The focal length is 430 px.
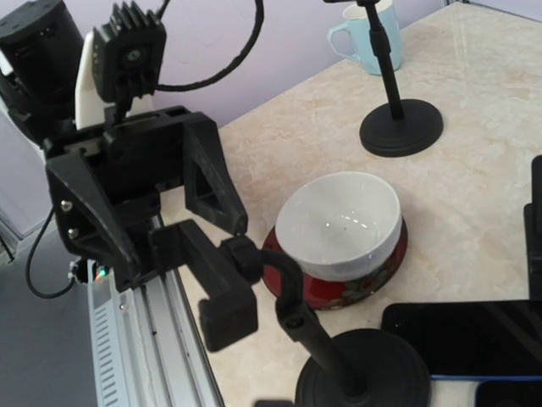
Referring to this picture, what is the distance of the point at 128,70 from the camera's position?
0.219m

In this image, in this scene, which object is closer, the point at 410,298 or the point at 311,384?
the point at 311,384

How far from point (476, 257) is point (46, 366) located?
514 millimetres

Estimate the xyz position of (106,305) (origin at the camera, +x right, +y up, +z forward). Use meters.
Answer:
(-0.208, -0.132, 0.534)

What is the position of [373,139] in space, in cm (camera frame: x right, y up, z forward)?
(13.8, 8.4, 55.1)

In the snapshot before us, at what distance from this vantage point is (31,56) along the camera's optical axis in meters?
0.262

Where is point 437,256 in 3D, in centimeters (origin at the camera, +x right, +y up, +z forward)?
(16.7, -5.1, 40.4)

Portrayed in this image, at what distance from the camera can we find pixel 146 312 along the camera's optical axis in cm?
49.9

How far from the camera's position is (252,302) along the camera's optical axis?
0.170 m

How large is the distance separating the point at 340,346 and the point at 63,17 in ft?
1.090

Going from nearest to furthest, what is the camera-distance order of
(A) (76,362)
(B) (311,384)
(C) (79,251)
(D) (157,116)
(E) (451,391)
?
(C) (79,251) → (D) (157,116) → (E) (451,391) → (B) (311,384) → (A) (76,362)

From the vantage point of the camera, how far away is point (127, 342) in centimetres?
47.3

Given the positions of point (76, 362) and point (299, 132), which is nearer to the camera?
point (76, 362)

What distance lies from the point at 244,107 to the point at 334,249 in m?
0.461

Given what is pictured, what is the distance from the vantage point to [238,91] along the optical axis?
31.25 inches

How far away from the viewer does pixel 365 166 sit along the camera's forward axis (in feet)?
1.773

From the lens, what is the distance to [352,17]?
0.658 m

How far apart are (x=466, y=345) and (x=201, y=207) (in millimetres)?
238

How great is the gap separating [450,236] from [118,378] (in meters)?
0.383

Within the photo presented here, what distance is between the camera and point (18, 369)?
50.7cm

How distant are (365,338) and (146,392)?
0.229 metres

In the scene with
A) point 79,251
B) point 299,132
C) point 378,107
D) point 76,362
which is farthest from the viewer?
point 299,132

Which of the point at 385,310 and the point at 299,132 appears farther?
the point at 299,132
